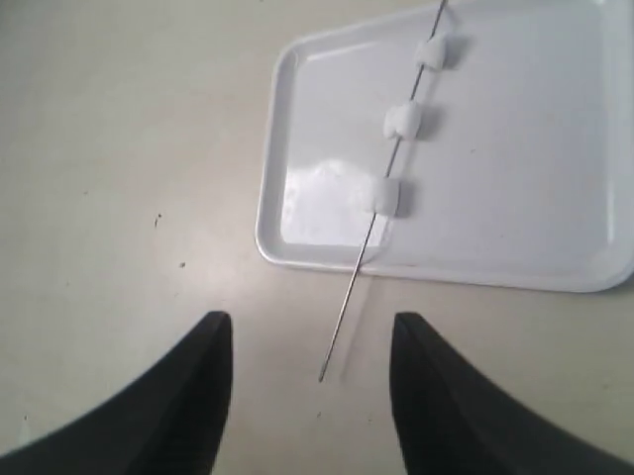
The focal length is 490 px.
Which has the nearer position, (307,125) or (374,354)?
(374,354)

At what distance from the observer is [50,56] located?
2.229ft

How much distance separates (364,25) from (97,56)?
0.38 m

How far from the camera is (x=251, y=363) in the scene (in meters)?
0.38

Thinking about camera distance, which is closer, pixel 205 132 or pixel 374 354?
pixel 374 354

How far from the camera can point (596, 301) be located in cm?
25.8

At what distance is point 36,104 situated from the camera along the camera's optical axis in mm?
681

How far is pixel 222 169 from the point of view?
1.452ft

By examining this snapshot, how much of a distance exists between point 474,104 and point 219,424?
27.3 centimetres

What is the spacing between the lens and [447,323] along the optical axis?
11.77 inches

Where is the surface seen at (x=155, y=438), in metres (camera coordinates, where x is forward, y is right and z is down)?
(0.067, -0.022, 0.030)

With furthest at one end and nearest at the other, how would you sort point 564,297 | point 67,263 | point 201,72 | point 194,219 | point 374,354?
1. point 67,263
2. point 201,72
3. point 194,219
4. point 374,354
5. point 564,297

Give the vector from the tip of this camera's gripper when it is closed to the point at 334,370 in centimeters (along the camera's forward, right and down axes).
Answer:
(21.7, 1.3, 7.4)

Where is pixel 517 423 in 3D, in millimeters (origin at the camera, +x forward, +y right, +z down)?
(73, 30, 30)

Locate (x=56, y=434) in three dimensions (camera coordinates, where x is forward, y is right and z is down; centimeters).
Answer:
(6.6, -3.5, 2.9)

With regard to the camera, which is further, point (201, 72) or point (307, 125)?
point (201, 72)

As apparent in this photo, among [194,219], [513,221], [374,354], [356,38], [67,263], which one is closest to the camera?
[513,221]

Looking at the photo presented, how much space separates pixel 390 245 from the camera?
330mm

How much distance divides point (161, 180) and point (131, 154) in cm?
6.7

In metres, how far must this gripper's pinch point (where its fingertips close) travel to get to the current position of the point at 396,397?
0.02

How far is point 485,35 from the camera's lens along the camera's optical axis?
326 mm

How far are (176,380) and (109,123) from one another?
545mm

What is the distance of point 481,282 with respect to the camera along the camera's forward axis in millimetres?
288

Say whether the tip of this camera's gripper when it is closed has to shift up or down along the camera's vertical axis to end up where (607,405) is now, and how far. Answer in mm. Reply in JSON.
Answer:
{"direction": "down", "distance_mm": 62}

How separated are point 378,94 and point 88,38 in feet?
1.47

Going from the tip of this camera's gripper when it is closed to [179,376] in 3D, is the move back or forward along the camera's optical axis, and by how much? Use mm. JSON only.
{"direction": "back", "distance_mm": 35}

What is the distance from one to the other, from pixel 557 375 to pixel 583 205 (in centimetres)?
9.3
